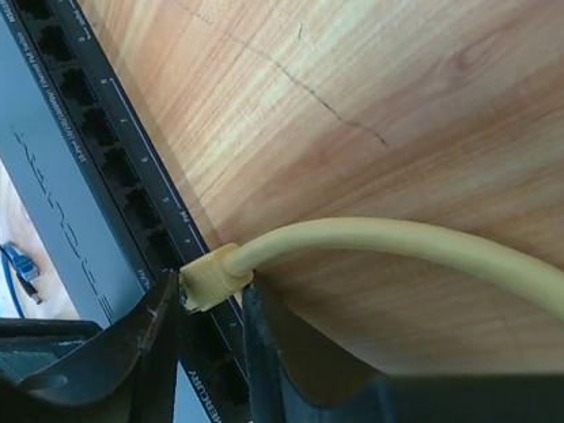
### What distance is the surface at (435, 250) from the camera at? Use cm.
9.0 cm

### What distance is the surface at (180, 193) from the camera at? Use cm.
16.1 cm

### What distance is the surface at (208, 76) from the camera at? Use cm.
12.8 cm

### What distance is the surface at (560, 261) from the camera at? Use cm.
8.0 cm

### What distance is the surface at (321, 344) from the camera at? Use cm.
9.4 cm

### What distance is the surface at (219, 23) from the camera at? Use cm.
11.7 cm

